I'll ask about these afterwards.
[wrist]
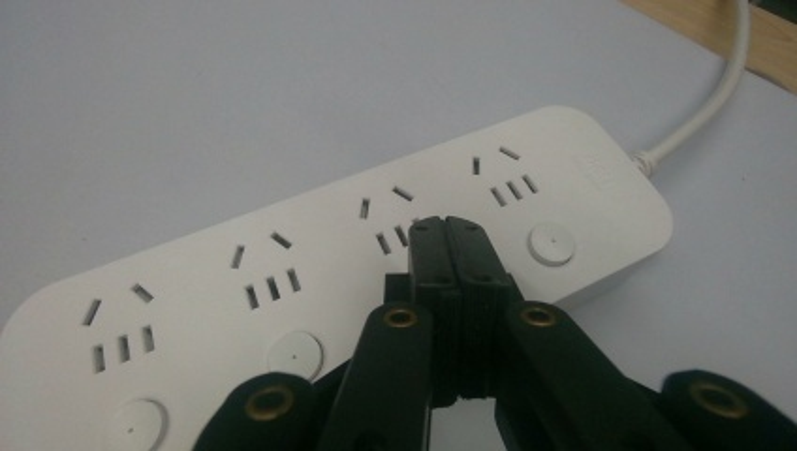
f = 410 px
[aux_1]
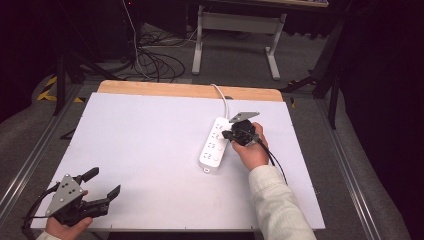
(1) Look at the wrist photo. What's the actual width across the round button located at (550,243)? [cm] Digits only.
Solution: 1.5
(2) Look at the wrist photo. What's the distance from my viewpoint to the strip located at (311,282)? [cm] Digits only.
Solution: 12.2
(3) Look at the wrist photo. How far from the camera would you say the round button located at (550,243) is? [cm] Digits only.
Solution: 12.9
